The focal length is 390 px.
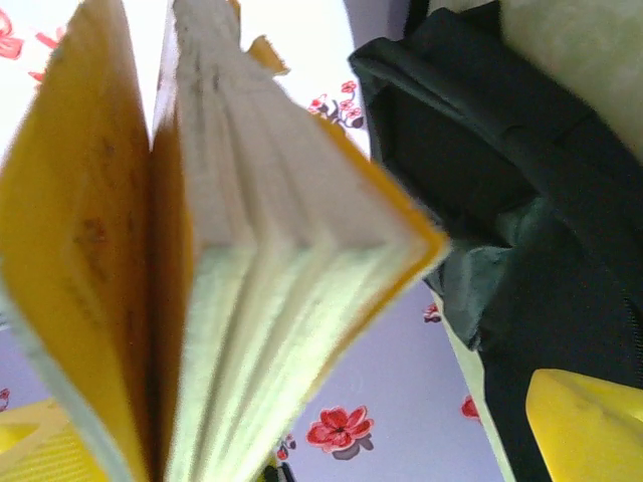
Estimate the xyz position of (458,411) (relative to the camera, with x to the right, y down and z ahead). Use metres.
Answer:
(0.234, 0.295, 0.677)

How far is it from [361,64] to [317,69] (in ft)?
0.52

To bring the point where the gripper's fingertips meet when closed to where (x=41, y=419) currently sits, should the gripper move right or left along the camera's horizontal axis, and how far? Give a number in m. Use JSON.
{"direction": "left", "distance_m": 0.055}

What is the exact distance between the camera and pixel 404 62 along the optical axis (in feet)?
0.93

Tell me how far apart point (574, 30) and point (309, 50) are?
28.7cm

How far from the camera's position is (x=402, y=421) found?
2.230 feet

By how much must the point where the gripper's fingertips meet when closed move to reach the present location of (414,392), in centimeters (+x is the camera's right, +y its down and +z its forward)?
(15.9, 23.3, 60.3)

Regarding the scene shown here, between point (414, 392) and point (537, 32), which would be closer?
point (537, 32)

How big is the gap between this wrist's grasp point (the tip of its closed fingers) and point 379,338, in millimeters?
671

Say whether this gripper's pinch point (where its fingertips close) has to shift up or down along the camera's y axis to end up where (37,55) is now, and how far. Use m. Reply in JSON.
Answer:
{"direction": "up", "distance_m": 0.217}

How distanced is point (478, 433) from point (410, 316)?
22.6 centimetres

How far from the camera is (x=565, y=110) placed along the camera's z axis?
230 mm

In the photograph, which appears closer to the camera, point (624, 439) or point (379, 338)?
point (624, 439)

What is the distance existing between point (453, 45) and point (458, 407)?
0.60 metres

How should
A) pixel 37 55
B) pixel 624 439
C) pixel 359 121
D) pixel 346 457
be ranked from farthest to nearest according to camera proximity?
pixel 346 457, pixel 359 121, pixel 37 55, pixel 624 439

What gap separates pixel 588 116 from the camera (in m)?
0.22

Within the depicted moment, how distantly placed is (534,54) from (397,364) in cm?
57.8

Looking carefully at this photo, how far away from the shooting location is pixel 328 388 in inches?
28.11

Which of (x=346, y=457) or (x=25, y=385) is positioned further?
(x=25, y=385)

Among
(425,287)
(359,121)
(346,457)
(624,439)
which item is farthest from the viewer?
(425,287)

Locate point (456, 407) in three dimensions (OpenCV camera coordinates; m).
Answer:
(0.231, 0.290, 0.680)

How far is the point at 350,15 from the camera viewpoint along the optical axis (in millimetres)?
413

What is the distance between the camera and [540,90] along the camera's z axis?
24.4 centimetres

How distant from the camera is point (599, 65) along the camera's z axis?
0.21 m

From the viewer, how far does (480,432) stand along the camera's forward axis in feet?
2.17

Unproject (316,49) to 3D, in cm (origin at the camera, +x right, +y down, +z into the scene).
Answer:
(-0.8, -21.9, 44.3)
